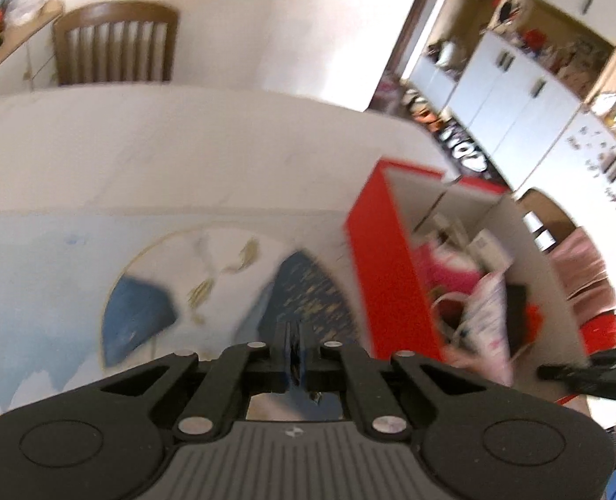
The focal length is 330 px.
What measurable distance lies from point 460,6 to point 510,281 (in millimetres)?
3015

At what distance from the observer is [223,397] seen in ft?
0.220

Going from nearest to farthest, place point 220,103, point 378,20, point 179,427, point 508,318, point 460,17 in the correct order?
point 179,427, point 508,318, point 220,103, point 378,20, point 460,17

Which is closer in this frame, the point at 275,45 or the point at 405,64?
the point at 275,45

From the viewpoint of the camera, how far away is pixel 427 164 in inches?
21.76

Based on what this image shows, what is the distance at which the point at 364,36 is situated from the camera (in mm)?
1085

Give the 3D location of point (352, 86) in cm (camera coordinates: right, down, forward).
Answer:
(19.7, -69.8, 127.7)

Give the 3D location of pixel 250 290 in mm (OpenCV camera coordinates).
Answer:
(-55, 39, 315)

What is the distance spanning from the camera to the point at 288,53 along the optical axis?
3.580ft

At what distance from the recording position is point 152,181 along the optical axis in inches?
14.09

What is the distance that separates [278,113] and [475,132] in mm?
2184

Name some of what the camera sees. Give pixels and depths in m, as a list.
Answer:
- wooden chair [116, 44]: 0.813 m
- round blue-and-white disc [208, 291]: 0.301 m
- red cardboard box [384, 273]: 0.296 m

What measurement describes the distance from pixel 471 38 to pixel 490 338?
9.701 feet

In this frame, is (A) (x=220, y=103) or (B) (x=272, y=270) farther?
(A) (x=220, y=103)

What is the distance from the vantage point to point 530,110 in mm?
1625

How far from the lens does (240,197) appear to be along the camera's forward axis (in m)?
0.381

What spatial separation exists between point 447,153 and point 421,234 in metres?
2.116

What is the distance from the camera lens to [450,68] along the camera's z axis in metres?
2.351
